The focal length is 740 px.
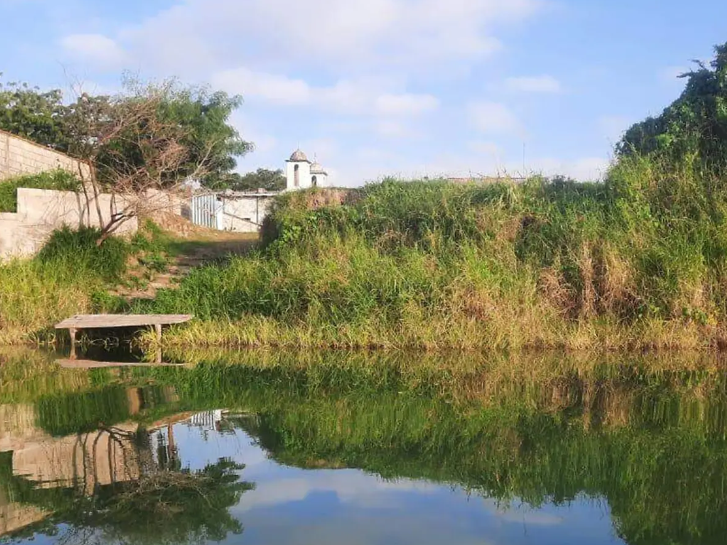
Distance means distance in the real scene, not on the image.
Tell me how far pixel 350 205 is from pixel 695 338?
24.0 feet

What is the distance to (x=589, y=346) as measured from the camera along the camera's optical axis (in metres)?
10.3

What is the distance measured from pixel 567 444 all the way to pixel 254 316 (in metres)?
7.21

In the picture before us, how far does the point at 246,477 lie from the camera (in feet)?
16.0

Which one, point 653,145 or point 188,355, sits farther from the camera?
point 653,145

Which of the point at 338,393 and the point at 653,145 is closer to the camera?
the point at 338,393

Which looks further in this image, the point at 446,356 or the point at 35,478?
the point at 446,356

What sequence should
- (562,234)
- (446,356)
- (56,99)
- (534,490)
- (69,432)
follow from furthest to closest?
(56,99) → (562,234) → (446,356) → (69,432) → (534,490)

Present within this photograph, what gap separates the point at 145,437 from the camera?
5814mm

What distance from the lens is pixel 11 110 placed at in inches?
995

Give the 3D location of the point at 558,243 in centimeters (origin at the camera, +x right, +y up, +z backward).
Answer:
(329, 48, -1236)

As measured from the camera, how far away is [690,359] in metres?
9.57

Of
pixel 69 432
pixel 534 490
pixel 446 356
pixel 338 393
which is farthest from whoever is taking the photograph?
pixel 446 356

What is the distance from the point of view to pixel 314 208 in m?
15.4

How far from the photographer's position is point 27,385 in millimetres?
8113

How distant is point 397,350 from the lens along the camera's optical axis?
34.9 feet

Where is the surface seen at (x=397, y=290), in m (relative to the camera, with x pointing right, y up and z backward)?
(0.53, -0.28, -11.38)

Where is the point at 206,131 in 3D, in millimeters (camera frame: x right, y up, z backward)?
(-5149, 4647, -24470)

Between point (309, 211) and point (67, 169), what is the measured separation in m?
6.34

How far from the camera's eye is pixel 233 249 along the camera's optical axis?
19.3m

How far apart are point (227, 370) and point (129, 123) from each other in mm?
9814

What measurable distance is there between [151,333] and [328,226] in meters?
4.51

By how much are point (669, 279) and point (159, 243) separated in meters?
11.6
